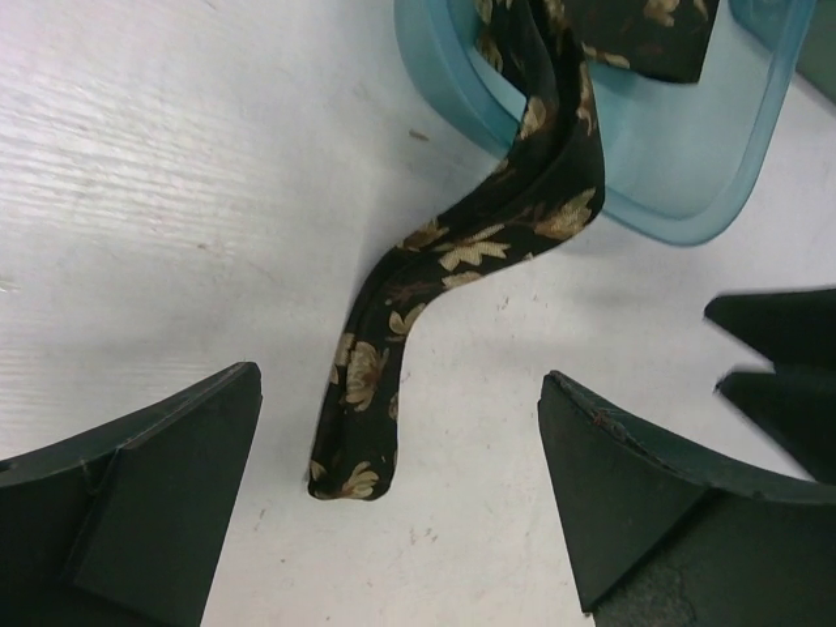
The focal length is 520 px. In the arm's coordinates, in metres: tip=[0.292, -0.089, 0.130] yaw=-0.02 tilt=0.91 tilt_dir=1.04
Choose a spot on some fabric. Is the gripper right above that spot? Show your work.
Fabric: pixel (541, 196)
Going straight down, the gripper lands at: (279, 329)
Offset right in the image ~ 0.080 m
Offset up in the image ~ 0.060 m
Image right, in the arm's axes = (cos(yaw), sin(yaw)) = (cos(-0.02), sin(-0.02)) = (1.000, -0.020)
Image up, in the arm's axes = (-sin(yaw), cos(yaw)) = (0.020, 1.000)
Move = offset right * image right + offset up * image up = 0.080 * (1.000, -0.020) + 0.060 * (0.020, 1.000) = (0.081, 0.058) m
Goal = tip + move = (0.292, -0.089) + (0.081, 0.058) = (0.373, -0.031) m
Length of the move = sqrt(0.081**2 + 0.058**2) = 0.100 m
Lined up (within 0.02 m)? 0.100 >= 0.02, so no
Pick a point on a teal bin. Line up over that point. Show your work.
Teal bin: pixel (683, 144)
Going straight down, the gripper lands at: (279, 329)
Offset right in the image ~ 0.310 m
Offset up in the image ~ 0.122 m
Image right, in the arm's axes = (cos(yaw), sin(yaw)) = (cos(-0.02), sin(-0.02)) = (1.000, -0.020)
Image up, in the arm's axes = (-sin(yaw), cos(yaw)) = (0.020, 1.000)
Move = offset right * image right + offset up * image up = 0.310 * (1.000, -0.020) + 0.122 * (0.020, 1.000) = (0.312, 0.116) m
Goal = tip + move = (0.292, -0.089) + (0.312, 0.116) = (0.604, 0.027) m
Length of the move = sqrt(0.312**2 + 0.116**2) = 0.333 m
Lined up before moving (within 0.02 m)? 0.333 >= 0.02, so no
